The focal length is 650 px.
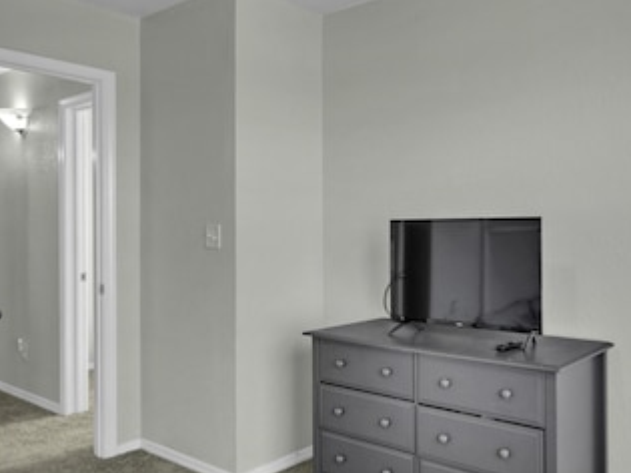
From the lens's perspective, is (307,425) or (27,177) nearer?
(307,425)

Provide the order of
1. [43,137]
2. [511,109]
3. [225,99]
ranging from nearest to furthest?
[511,109], [225,99], [43,137]

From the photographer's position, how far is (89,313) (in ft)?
15.8

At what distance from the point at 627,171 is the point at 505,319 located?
0.75 m

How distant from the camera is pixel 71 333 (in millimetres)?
4555

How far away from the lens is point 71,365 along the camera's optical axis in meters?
4.54

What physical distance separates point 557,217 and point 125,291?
2.41 meters

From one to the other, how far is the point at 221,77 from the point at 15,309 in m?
2.76

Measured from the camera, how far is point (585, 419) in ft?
7.65

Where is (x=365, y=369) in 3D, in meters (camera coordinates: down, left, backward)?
(0.56, -0.22, -2.72)

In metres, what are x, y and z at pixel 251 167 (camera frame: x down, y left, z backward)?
(-0.34, 0.31, -3.29)

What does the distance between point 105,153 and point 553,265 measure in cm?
247

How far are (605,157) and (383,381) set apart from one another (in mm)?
1275

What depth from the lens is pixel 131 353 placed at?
382cm

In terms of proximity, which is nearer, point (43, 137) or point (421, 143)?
point (421, 143)

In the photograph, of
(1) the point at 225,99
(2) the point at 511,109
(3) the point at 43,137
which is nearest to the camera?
(2) the point at 511,109

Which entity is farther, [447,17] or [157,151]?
[157,151]

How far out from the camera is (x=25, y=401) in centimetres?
491

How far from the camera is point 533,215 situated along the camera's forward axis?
2705 mm

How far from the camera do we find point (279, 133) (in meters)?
3.42

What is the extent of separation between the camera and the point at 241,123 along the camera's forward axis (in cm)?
324

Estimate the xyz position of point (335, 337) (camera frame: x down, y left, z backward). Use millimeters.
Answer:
(434, -94, -2810)

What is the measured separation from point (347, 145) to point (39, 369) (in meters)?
2.83
